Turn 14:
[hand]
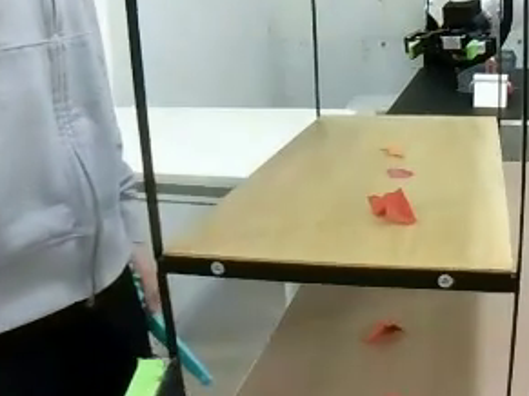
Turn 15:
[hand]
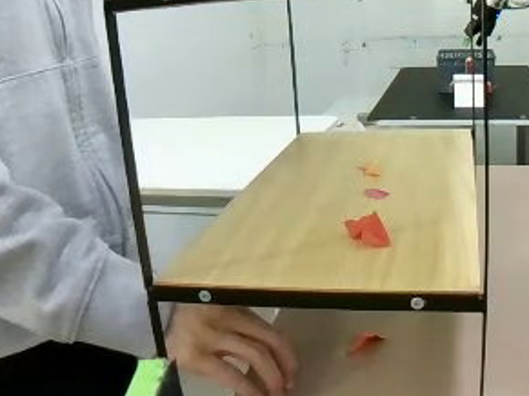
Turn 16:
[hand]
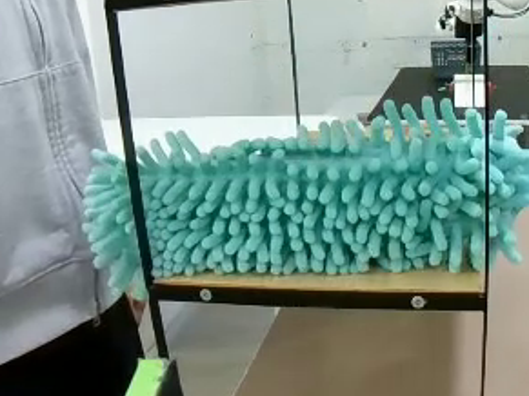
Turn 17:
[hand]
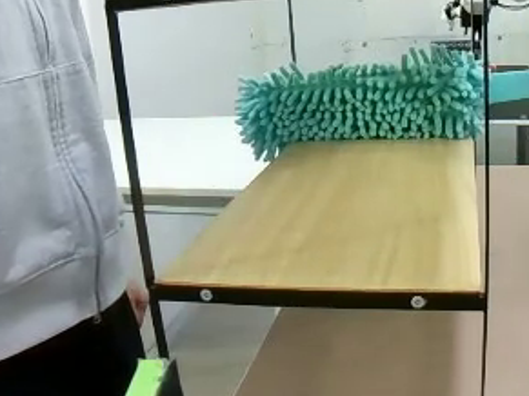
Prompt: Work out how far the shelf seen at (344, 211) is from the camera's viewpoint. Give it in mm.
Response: 491

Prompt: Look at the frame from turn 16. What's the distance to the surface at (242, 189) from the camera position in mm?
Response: 390

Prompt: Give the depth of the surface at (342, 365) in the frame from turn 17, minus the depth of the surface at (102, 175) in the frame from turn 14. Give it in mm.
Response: -96

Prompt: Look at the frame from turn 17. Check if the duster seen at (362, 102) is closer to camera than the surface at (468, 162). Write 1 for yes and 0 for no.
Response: 0

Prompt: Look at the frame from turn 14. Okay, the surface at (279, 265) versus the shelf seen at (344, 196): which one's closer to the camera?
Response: surface at (279, 265)

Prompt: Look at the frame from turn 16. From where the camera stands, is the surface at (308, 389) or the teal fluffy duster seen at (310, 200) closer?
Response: teal fluffy duster seen at (310, 200)

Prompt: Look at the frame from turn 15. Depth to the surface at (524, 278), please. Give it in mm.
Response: 693

